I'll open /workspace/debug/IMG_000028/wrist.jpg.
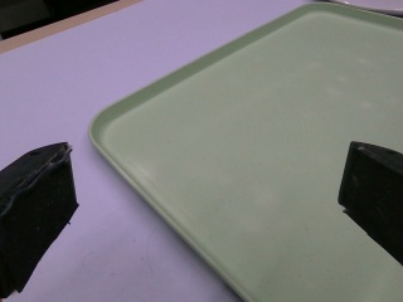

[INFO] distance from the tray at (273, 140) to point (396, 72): 7 in
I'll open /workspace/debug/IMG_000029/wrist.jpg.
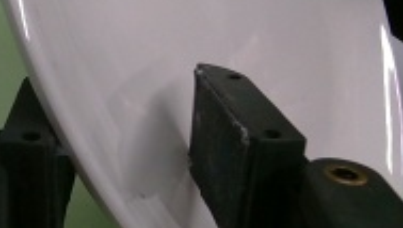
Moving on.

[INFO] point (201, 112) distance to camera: 4 in
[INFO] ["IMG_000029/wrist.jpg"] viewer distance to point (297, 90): 7 in
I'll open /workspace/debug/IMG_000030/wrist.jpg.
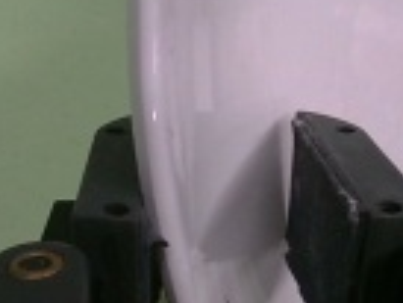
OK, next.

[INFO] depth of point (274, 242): 4 in
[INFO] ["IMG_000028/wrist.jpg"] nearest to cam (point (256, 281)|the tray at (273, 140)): point (256, 281)
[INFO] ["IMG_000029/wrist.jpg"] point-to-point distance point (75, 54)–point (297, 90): 4 in
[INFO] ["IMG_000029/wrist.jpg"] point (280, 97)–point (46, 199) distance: 5 in
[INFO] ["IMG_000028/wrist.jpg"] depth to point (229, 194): 7 in
